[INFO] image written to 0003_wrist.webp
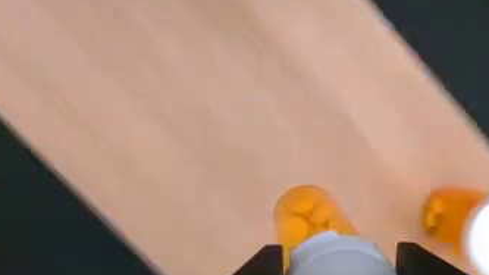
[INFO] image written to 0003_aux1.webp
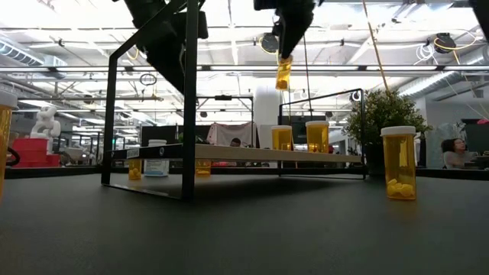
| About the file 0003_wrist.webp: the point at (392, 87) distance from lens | 27.9 cm |
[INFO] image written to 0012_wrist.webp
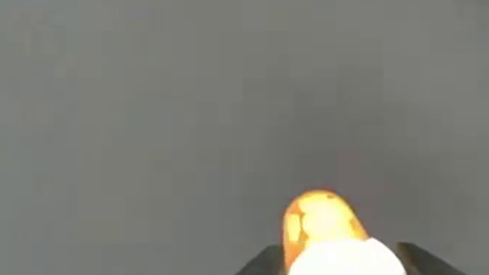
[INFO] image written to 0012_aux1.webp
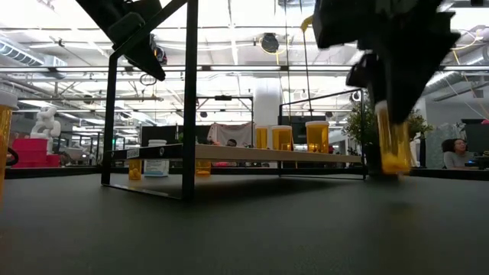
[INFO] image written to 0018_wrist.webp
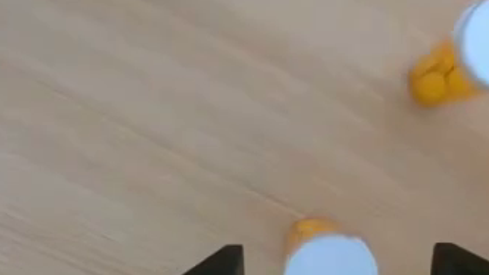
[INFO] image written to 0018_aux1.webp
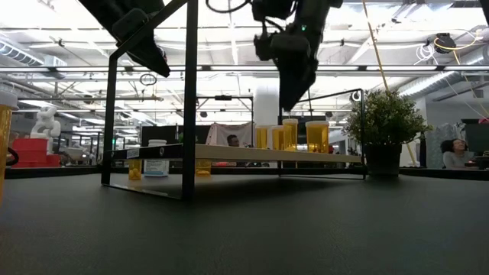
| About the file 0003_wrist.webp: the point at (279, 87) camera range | 27.8 cm |
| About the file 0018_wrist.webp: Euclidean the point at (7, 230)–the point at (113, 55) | 8.1 cm |
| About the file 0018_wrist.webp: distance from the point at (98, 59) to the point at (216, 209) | 7.5 cm |
